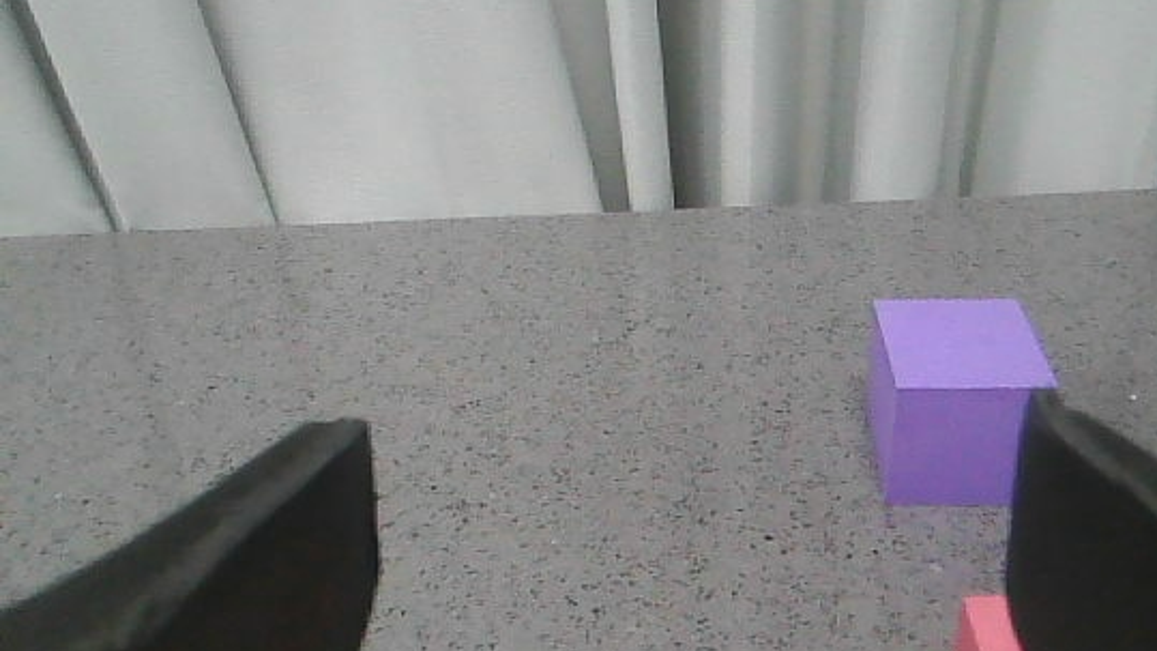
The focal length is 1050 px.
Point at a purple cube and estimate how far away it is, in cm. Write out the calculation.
Pixel: (956, 366)
Opposite edges: (961, 299), (961, 503)
Size in the image = 503 - 299 = 204 px
Actual size ≈ 8.3 cm
Depth = focal length × actual size / size in the image = 1050 × 8.3 / 204 = 42.7 cm
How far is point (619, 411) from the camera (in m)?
0.480
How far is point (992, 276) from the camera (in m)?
0.573
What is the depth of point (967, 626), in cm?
30.6
